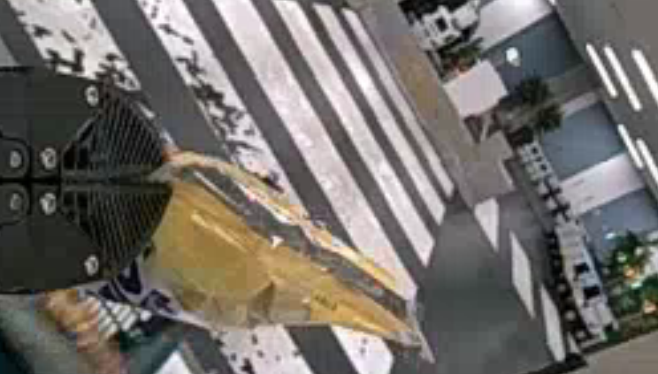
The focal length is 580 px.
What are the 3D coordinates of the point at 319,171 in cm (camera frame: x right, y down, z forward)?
(-5.2, -9.3, 334.3)

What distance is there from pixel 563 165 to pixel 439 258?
9974 mm

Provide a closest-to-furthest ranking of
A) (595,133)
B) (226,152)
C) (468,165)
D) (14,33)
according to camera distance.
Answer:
1. (14,33)
2. (226,152)
3. (468,165)
4. (595,133)

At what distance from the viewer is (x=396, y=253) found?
12.438 feet

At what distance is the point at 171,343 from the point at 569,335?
29.582 feet

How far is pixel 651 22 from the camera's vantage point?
6.232m

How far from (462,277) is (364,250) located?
1905 mm

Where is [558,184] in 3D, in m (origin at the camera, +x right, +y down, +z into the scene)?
(5.402, -0.063, 13.395)

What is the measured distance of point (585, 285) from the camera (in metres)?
9.235

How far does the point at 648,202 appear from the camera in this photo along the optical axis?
12.720 m

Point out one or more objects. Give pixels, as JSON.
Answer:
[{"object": "yellow bag", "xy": [258, 255]}]

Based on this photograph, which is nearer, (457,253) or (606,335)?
(457,253)

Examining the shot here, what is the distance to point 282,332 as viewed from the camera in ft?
7.495

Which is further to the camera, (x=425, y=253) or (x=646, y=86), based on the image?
(x=646, y=86)

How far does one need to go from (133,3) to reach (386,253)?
6.765ft

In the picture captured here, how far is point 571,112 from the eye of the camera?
43.028 feet

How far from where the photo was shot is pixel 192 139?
2.370 m

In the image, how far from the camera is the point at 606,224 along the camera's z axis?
13.061 m
